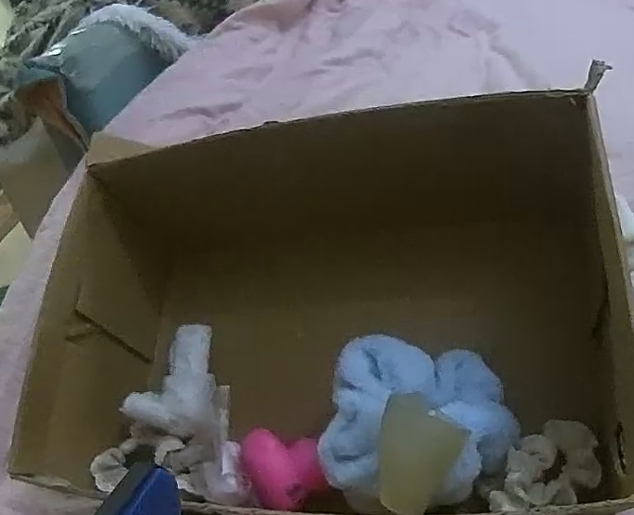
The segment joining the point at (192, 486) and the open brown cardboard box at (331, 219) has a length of 175 millimetres.
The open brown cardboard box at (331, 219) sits 349 millimetres from the camera.
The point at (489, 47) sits 776 millimetres from the camera.
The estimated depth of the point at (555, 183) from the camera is 288 millimetres.
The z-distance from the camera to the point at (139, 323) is 359 millimetres.
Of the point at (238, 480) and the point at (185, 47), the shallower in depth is the point at (238, 480).
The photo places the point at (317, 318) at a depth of 340 millimetres.
